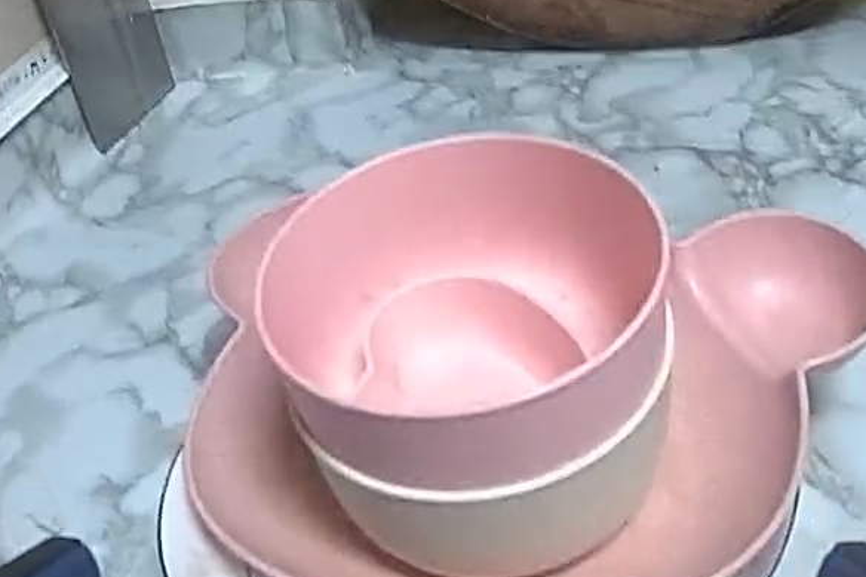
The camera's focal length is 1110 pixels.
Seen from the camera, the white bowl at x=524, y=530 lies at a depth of 28.7 centimetres.
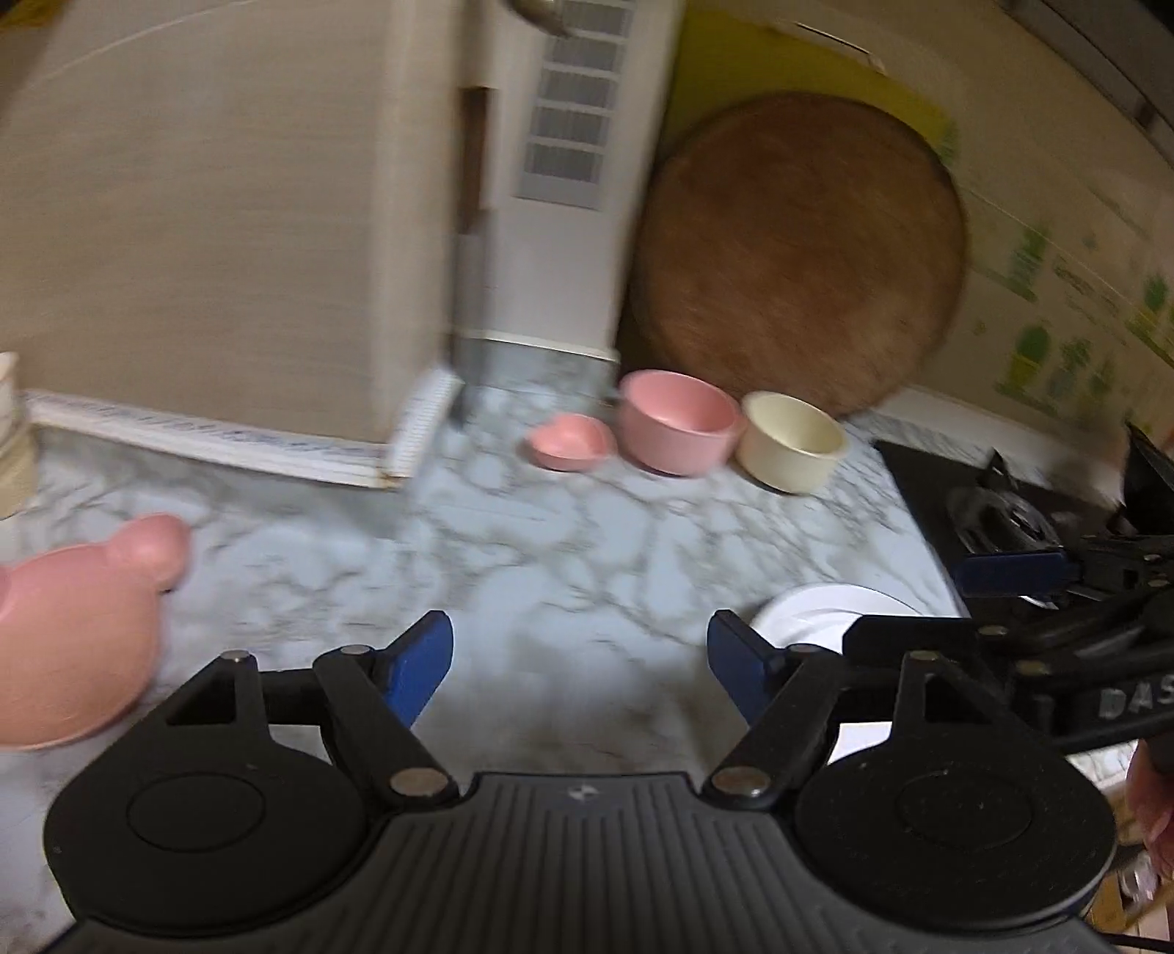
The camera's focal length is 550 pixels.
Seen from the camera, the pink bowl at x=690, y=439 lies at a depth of 46.0 centimetres.
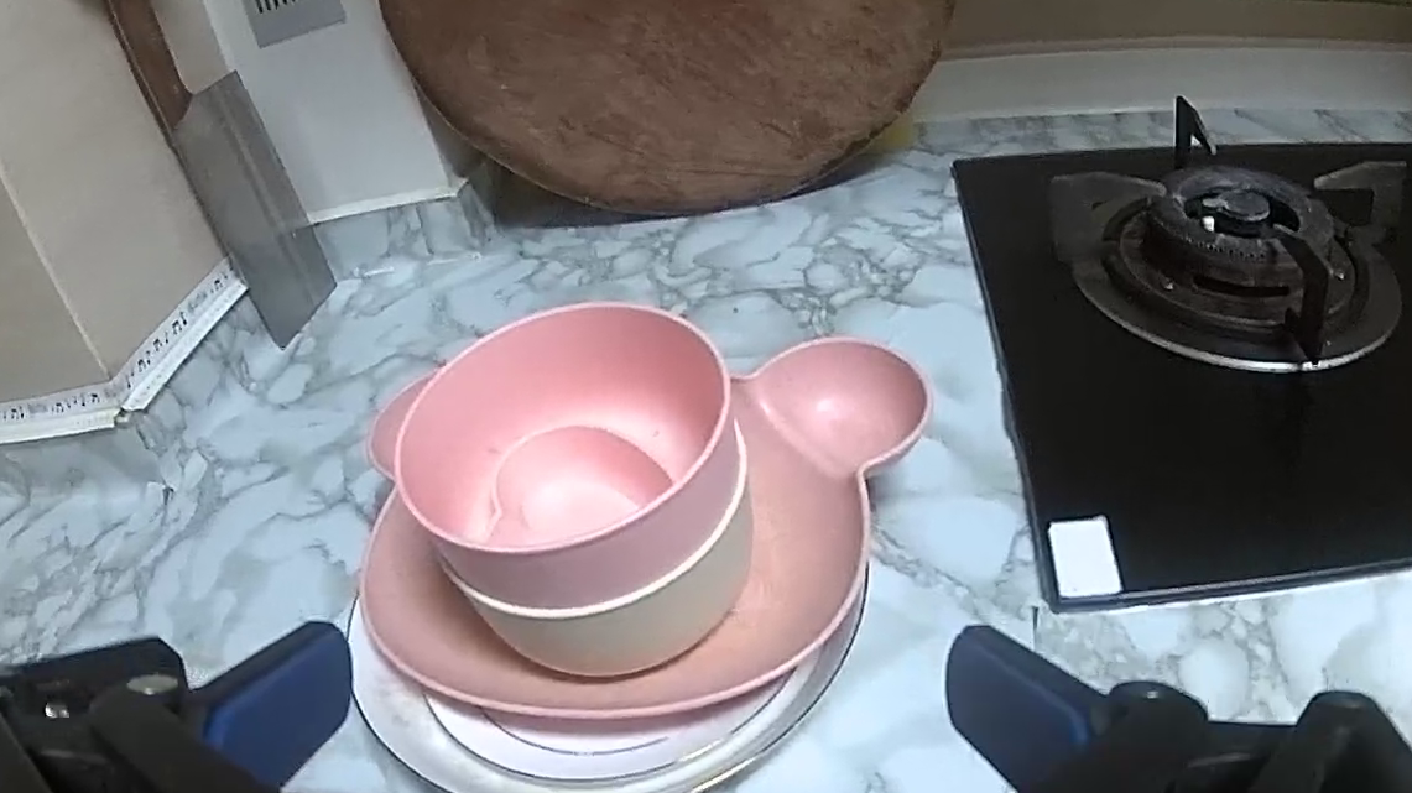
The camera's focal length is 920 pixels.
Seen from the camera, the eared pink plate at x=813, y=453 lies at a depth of 36.0 centimetres.
